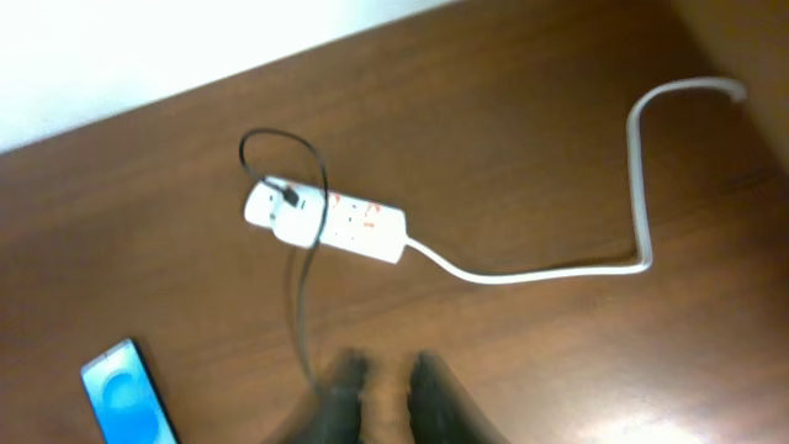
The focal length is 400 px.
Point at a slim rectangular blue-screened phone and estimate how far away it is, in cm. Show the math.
Location: (118, 386)
Endpoints: (97, 414), (154, 389)
Size in the image = √((154 − 97)² + (414 − 389)²) = 62 px
Actual size ≈ 7.3 cm
Distance = focal length × actual size / size in the image = 400 × 7.3 / 62 = 47.1 cm
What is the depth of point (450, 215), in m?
0.523
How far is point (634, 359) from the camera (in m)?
0.458
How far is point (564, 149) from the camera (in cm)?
53.8
